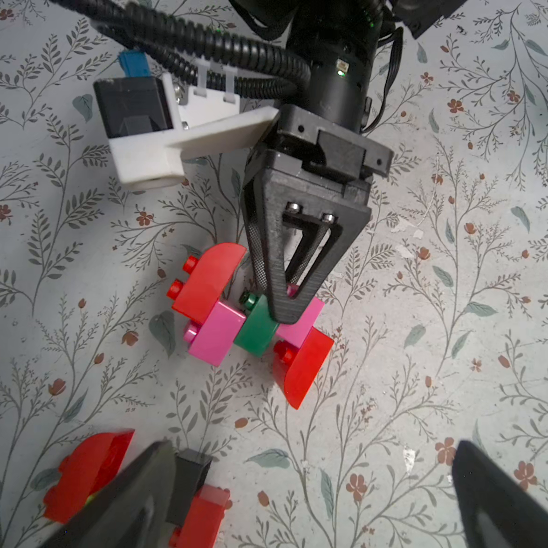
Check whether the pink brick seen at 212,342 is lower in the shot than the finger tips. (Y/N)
N
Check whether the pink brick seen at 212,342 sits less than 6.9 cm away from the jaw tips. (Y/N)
N
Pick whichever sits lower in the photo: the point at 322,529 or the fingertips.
the point at 322,529
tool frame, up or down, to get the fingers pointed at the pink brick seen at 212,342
down
